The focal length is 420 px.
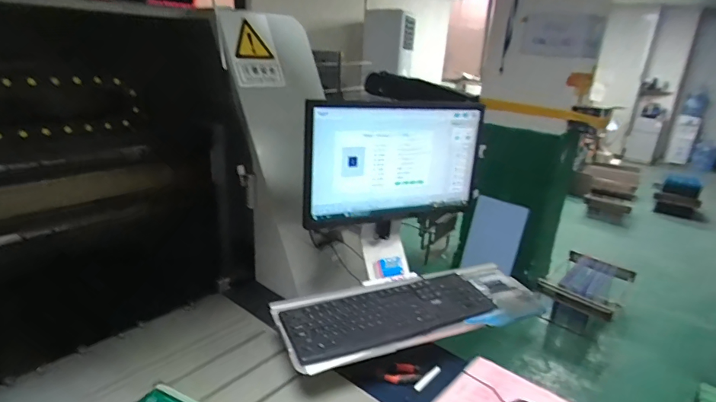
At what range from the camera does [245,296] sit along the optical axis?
3.809 ft

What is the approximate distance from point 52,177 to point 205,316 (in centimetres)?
52.3

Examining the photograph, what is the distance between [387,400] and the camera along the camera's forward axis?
0.813m

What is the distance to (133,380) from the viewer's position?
31.53 inches

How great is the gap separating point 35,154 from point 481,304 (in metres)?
1.101

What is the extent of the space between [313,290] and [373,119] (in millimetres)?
483

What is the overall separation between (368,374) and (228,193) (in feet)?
2.960

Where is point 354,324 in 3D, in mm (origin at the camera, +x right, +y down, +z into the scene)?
(-7, 239, 818)

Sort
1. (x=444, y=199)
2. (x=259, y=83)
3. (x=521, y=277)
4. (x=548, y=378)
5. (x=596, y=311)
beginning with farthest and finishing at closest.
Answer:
(x=521, y=277) → (x=596, y=311) → (x=548, y=378) → (x=259, y=83) → (x=444, y=199)

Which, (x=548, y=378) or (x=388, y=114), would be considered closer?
(x=388, y=114)

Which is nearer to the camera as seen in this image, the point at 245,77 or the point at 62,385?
the point at 62,385

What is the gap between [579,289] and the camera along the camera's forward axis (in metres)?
2.509

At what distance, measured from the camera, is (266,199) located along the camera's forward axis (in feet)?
3.547

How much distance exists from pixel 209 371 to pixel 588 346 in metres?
2.198

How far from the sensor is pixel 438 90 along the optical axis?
2837mm

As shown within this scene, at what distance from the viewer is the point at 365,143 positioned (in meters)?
0.883

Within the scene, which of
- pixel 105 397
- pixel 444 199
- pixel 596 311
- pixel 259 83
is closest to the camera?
pixel 105 397

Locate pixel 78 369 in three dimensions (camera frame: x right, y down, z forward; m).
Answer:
(-0.539, 0.326, 0.820)

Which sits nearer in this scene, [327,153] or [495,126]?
[327,153]

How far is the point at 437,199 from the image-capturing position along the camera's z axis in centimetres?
100.9

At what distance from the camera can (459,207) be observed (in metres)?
1.050

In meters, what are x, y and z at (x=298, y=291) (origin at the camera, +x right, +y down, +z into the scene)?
(-0.151, 0.231, 1.085)

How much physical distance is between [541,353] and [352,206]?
6.065 feet
